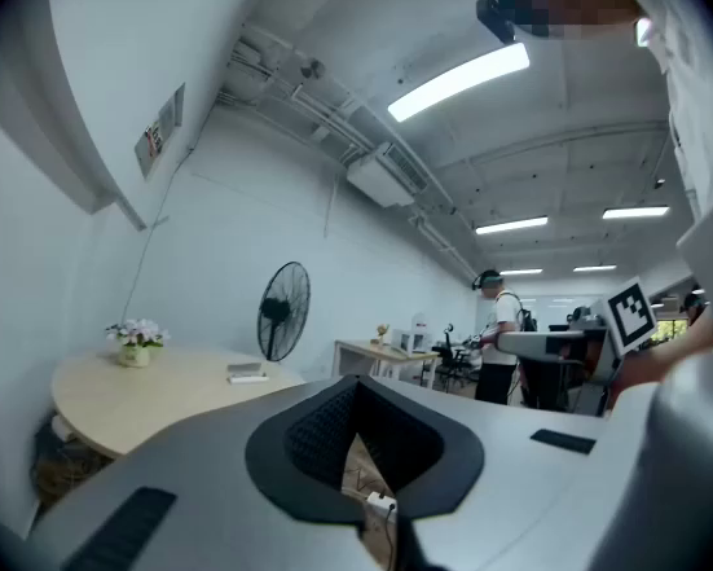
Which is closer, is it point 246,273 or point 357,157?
point 246,273

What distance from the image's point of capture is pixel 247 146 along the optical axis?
1759 millimetres

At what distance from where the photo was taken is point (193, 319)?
4.863ft

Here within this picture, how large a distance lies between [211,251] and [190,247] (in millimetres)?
200

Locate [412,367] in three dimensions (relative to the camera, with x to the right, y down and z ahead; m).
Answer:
(1.045, 1.543, 3.460)

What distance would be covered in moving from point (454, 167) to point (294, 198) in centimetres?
273.7

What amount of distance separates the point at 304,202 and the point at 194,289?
1.621 metres

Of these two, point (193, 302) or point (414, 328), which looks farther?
point (414, 328)

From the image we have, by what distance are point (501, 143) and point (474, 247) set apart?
176.49 inches

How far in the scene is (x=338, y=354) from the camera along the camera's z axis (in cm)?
262.4

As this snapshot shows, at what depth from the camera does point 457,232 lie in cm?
529.7

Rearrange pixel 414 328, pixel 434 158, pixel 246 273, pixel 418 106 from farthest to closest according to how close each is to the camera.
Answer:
pixel 414 328
pixel 434 158
pixel 246 273
pixel 418 106

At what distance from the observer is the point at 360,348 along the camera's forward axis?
2.263 meters

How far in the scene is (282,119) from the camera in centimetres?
191.2

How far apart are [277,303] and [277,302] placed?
10 mm

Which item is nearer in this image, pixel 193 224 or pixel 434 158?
pixel 193 224

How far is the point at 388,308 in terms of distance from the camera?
3542 mm

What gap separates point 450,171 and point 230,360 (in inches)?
153.42

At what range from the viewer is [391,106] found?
137.5 centimetres

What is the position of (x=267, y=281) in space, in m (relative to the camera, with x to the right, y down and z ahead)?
(-0.980, -0.038, 2.024)

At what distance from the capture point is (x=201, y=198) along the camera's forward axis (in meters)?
1.497

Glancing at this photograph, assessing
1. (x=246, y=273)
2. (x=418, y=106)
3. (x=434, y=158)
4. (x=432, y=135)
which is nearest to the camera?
(x=418, y=106)

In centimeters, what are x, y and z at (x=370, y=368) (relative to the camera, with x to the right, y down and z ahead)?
(24.3, 141.9, 319.0)
